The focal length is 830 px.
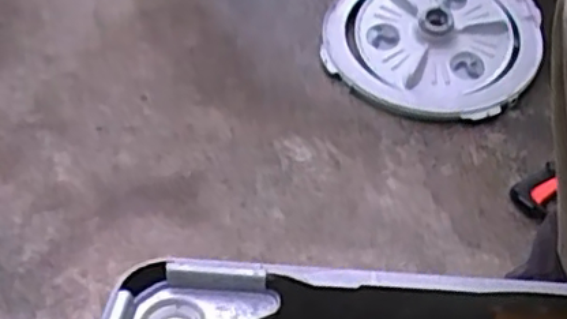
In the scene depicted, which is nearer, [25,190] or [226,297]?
[226,297]

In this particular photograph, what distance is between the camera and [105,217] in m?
1.458

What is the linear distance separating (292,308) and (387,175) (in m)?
1.076

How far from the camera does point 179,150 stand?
1.641 metres

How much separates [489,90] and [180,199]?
0.701m

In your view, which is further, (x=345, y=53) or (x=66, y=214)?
(x=345, y=53)

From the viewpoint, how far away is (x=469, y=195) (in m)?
1.572

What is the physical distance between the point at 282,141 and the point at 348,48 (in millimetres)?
274

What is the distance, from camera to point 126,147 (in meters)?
1.622

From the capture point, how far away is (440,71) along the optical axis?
5.782ft

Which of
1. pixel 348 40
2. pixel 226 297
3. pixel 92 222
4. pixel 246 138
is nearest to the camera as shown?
pixel 226 297

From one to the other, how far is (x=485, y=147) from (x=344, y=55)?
36.7 centimetres

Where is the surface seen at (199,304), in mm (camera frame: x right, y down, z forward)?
(-51, 88, 502)

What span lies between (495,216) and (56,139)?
0.870 m

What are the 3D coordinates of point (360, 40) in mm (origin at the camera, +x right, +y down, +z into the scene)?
(168, -259, 1808)

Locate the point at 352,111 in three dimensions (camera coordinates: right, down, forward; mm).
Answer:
(143, -100, 1722)

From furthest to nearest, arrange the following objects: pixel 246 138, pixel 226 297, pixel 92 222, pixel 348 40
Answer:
pixel 348 40
pixel 246 138
pixel 92 222
pixel 226 297

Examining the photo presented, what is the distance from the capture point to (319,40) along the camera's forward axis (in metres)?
1.856

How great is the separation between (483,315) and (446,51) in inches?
51.69

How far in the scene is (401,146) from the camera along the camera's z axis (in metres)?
1.641

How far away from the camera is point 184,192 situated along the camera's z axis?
151.0cm

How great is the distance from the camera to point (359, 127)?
5.593 ft
